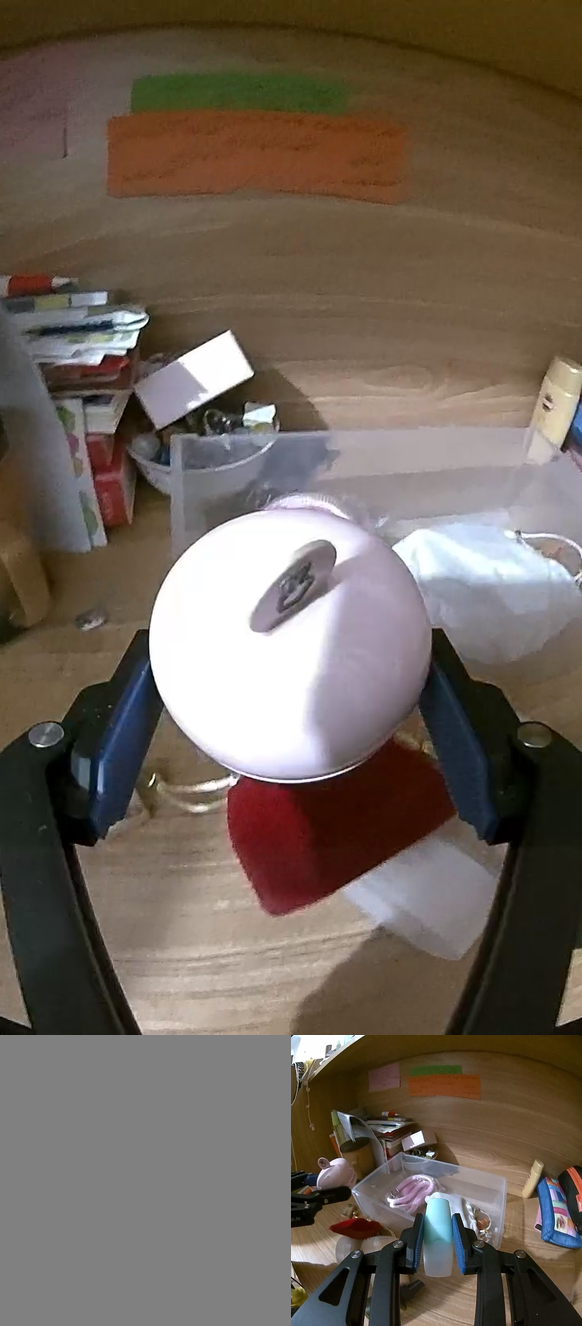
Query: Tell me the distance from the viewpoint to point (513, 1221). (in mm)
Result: 254 mm.
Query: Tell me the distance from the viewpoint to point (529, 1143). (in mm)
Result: 280 mm.
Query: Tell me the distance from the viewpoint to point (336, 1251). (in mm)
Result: 139 mm.
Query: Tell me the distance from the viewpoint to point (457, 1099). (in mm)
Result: 305 mm.
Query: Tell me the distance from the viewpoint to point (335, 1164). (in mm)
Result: 144 mm.
